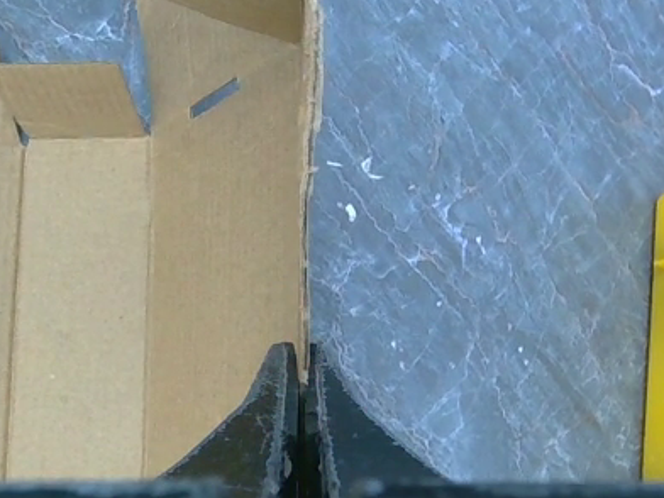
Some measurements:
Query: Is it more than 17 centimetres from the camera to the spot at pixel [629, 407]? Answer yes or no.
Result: Yes
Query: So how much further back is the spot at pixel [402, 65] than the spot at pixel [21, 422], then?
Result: 11.3 centimetres
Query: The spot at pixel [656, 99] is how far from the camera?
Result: 42.7 centimetres
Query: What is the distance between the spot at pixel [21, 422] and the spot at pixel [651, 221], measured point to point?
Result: 36.1 centimetres
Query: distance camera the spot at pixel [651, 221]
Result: 40.7 centimetres
